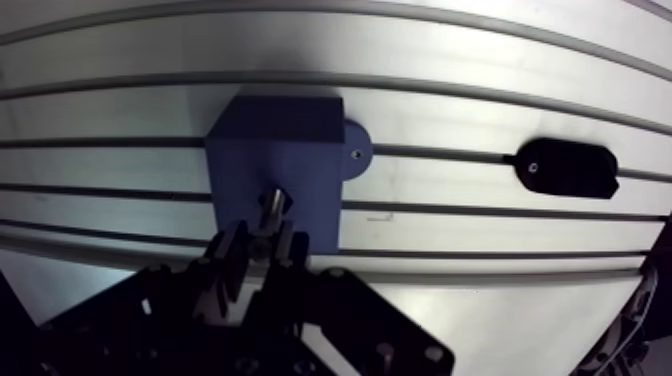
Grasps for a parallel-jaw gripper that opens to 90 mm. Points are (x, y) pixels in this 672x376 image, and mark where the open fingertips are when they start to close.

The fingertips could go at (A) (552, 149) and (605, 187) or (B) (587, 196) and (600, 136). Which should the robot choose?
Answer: B

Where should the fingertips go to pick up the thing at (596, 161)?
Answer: [[570, 200], [585, 133]]

